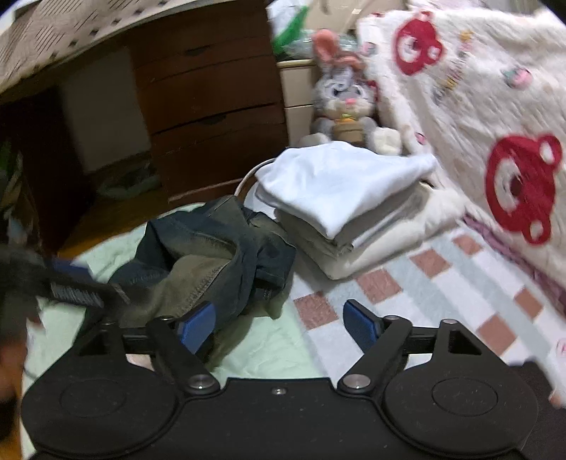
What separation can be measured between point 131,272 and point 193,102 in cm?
44.2

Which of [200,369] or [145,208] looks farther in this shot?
[145,208]

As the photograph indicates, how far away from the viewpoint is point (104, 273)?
56.1 centimetres

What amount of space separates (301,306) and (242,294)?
0.366 ft

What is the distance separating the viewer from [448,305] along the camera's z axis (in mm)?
378

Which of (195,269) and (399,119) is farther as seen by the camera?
(399,119)

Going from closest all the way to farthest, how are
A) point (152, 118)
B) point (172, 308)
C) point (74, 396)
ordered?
1. point (74, 396)
2. point (172, 308)
3. point (152, 118)

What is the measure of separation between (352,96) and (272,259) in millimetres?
596

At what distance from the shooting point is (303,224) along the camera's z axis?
0.505 meters

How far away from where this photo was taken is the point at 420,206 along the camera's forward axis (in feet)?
1.627

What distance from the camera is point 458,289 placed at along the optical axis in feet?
1.308

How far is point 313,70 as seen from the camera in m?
0.754

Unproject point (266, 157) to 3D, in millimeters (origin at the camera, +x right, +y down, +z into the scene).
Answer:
(-25, -262, 726)

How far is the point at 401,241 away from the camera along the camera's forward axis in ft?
1.563

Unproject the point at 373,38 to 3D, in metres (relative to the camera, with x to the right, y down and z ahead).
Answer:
(0.348, -0.748, 0.665)

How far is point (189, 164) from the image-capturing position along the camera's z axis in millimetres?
683

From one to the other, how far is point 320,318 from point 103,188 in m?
1.118

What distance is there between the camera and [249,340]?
0.388 metres

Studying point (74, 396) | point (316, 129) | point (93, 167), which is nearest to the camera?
point (74, 396)

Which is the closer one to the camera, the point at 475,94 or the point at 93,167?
the point at 475,94

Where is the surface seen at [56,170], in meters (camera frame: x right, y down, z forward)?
(-0.971, -0.348, 0.829)

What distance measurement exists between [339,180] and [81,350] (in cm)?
42.5

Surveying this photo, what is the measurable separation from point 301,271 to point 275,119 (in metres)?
0.429
